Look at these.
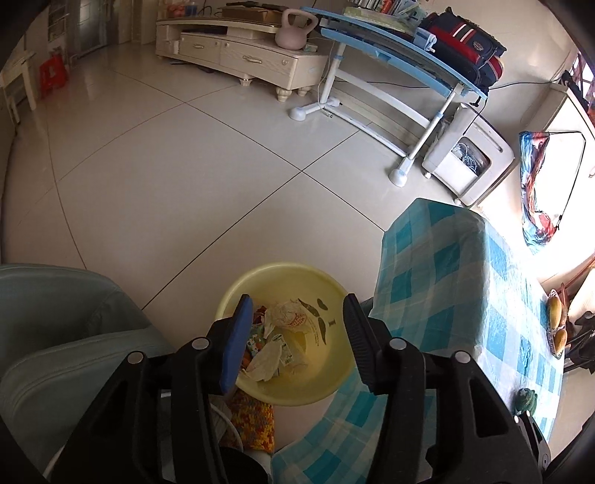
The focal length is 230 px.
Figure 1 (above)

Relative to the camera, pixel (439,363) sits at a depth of 6.3 cm.
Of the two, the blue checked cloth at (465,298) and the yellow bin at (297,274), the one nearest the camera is the blue checked cloth.
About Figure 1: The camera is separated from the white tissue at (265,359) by 40.1 cm.
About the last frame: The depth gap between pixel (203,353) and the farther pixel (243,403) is 31.3 cm.
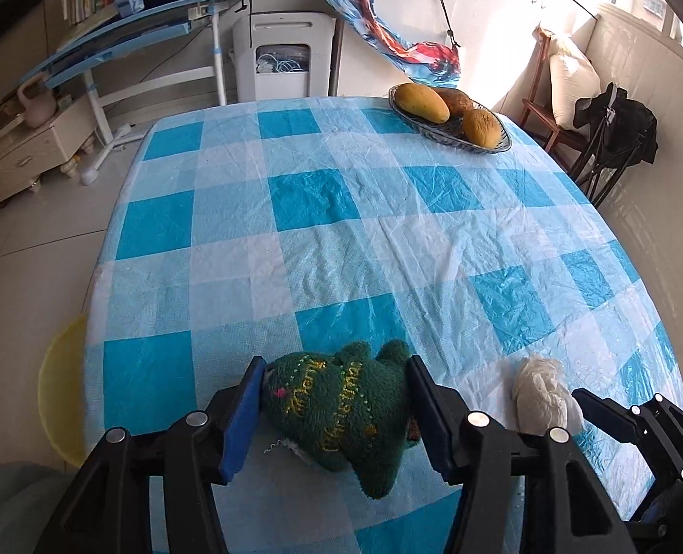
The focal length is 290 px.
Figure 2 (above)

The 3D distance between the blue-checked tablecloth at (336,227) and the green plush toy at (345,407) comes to 11.8 cm.
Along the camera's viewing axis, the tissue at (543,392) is 11.6 cm out.
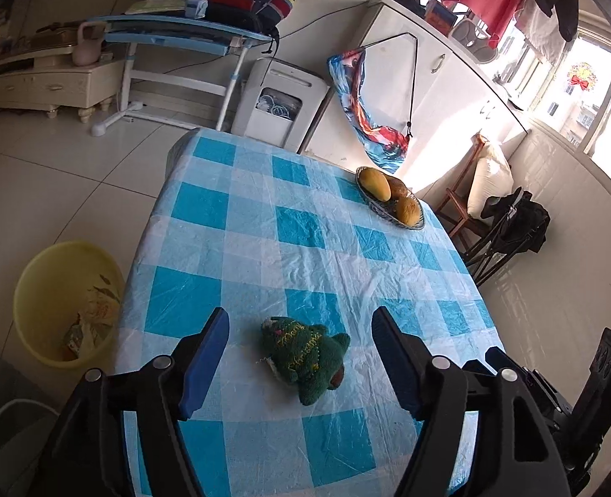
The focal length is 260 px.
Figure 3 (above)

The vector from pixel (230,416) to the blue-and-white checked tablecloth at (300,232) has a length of 19.8 cm.
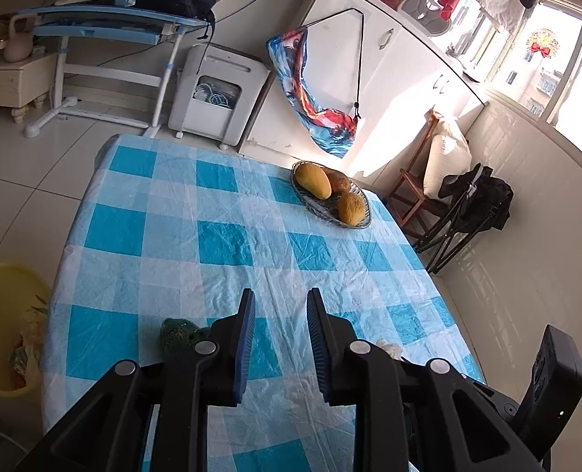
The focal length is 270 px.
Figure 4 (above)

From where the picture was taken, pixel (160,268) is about 20.9 cm away.
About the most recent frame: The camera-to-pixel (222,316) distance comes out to 21.0 cm.
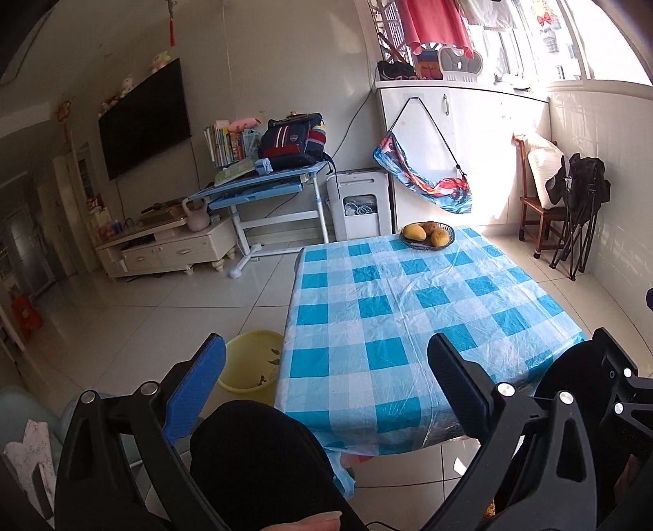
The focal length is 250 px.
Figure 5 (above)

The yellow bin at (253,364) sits 71.2 cm from the camera.
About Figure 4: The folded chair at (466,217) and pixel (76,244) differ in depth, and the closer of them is pixel (76,244).
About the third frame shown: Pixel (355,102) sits 98.7 cm from the camera.
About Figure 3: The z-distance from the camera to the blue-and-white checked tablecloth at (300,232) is 28.1 cm.
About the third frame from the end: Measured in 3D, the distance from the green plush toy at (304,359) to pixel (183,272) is 11.4 cm.
